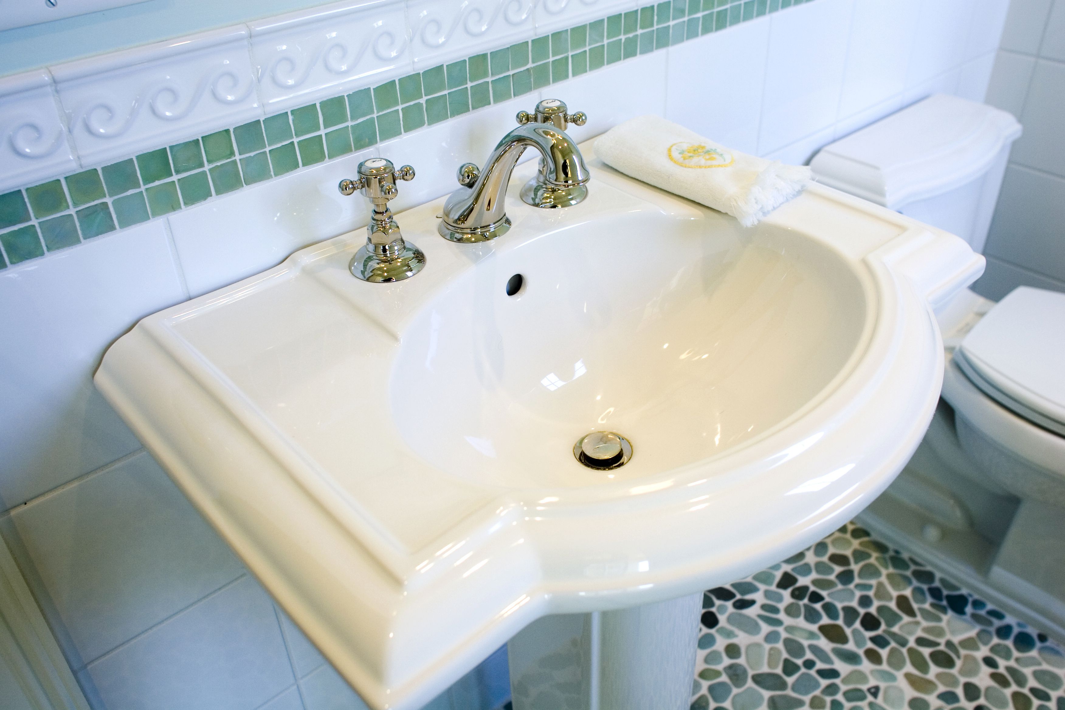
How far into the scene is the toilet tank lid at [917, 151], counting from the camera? Roughly 184.5 centimeters.
